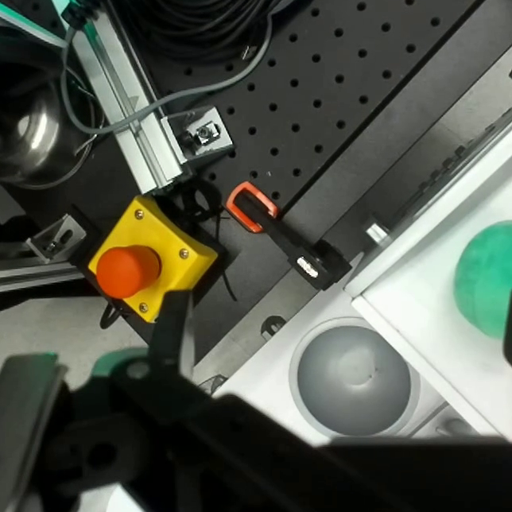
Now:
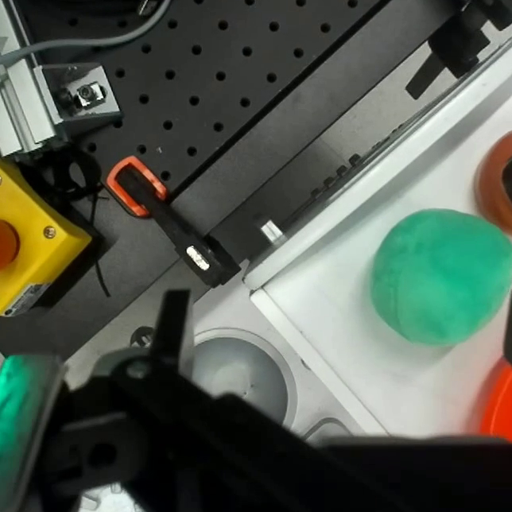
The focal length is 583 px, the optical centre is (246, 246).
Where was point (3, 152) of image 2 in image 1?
[142, 188]
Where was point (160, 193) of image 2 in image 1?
[272, 211]
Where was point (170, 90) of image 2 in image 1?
[274, 121]
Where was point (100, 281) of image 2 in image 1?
[228, 288]
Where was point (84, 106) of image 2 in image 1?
[203, 143]
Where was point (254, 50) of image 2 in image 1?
[346, 77]
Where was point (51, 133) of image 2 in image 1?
[178, 171]
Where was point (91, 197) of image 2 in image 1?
[214, 218]
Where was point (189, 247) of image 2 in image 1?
[299, 258]
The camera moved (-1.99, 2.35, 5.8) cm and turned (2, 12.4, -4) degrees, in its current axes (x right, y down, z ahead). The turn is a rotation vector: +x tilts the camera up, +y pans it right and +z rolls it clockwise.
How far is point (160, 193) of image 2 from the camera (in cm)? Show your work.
Match in image 1: (272, 211)
Lens distortion: small
Corrected for the turn = (272, 211) rotated by (-2, -12.4, 4) degrees = (147, 229)
Parallax in y = 229 - 193 = 36 px
Pixels from centre = 229 - 246 = -17 px
Depth = (focal length * move down - pixels from centre * move ahead) / parallax = (583 * 2.35 - (-17) * 5.8) / 36 = (1370.05 - (-98.6)) / 36 = 1468.65 / 36 = 40.8 cm
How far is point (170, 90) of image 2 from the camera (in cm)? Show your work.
Match in image 1: (274, 121)
Lens distortion: small
Corrected for the turn = (274, 121) rotated by (-2, -12.4, 4) degrees = (155, 139)
Parallax in y = 139 - 90 = 49 px
Pixels from centre = 139 - 246 = -107 px
Depth = (focal length * move down - pixels from centre * move ahead) / parallax = (583 * 2.35 - (-107) * 5.8) / 49 = (1370.05 - (-620.6)) / 49 = 1990.65 / 49 = 40.6 cm
